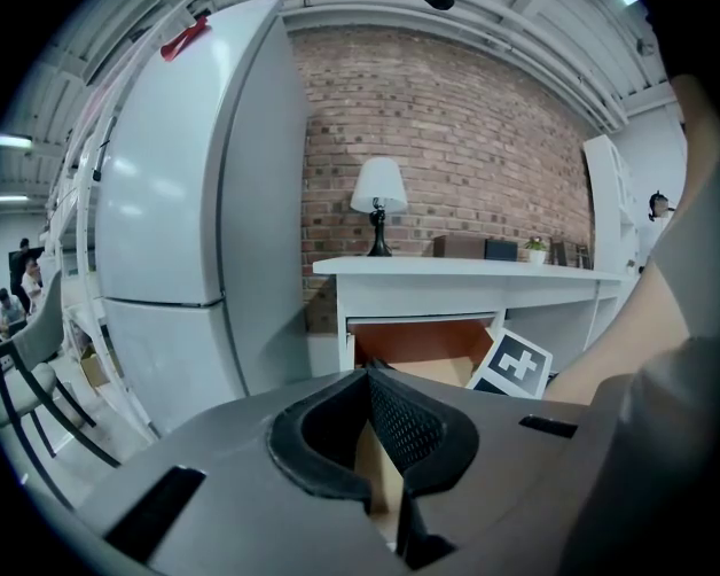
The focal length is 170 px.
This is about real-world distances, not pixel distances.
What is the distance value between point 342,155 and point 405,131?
340 mm

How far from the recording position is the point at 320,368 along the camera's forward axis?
89.8 centimetres

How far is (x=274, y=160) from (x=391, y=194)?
37.3cm

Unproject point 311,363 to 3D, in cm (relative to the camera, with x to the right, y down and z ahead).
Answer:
(-26.6, 41.2, 88.9)

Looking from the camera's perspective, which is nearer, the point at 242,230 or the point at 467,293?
the point at 467,293

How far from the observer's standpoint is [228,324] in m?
0.267

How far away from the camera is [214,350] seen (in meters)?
0.220

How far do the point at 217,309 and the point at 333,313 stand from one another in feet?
2.032

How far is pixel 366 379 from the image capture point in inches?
3.93

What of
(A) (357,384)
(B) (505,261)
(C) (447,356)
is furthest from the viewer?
(B) (505,261)

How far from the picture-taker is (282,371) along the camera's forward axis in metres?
0.503

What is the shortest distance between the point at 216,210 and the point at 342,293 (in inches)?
9.80

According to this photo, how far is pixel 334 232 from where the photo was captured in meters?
0.759

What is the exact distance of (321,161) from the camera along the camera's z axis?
0.689 meters

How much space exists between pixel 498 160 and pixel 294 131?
1041mm

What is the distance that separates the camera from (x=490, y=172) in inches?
27.24

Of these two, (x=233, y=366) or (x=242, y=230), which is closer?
(x=233, y=366)

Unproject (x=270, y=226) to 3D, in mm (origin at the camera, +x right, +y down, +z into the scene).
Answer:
(-245, -167, 427)

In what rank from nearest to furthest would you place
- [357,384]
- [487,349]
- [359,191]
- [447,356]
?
[357,384] < [487,349] < [447,356] < [359,191]

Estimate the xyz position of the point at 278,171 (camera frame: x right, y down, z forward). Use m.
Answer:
(-0.244, -0.344, 0.427)

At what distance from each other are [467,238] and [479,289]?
0.487 metres

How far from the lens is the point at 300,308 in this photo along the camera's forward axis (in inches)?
28.98

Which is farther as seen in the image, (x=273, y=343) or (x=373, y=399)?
(x=273, y=343)
